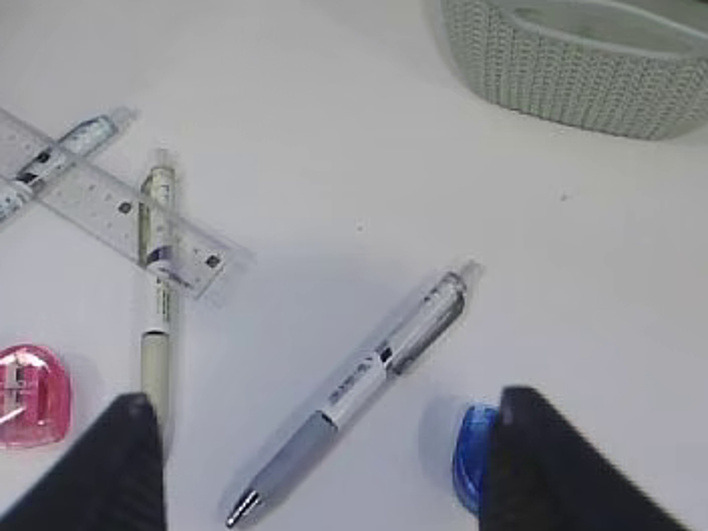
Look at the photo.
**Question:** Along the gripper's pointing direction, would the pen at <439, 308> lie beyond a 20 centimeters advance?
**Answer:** Yes.

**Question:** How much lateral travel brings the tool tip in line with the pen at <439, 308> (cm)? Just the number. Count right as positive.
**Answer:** 6

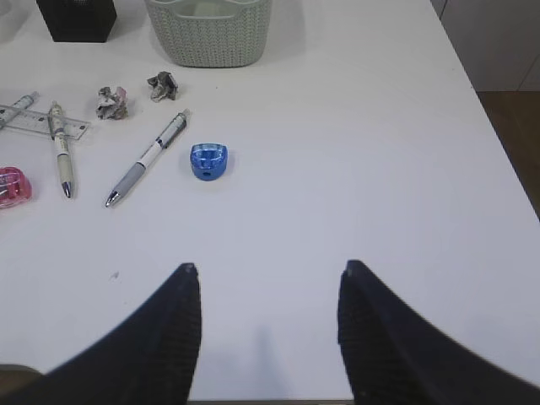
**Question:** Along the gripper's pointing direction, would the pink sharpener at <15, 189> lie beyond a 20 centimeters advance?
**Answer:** Yes.

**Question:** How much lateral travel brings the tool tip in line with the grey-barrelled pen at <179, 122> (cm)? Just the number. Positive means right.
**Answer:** -9

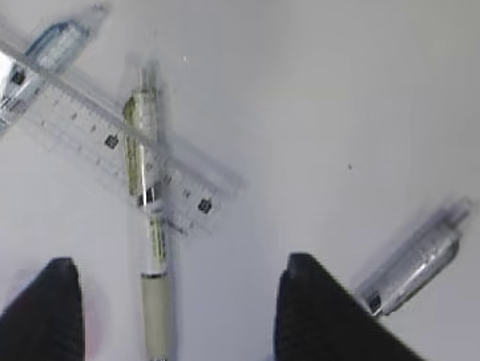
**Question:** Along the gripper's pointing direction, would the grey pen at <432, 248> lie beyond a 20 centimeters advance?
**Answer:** No.

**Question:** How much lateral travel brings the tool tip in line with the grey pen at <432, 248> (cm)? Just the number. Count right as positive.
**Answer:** 11

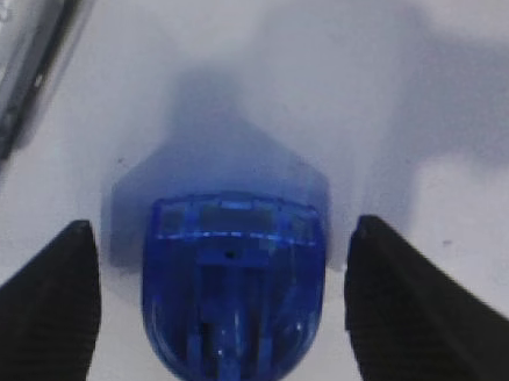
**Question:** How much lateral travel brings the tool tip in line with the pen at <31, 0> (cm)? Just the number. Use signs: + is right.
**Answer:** -3

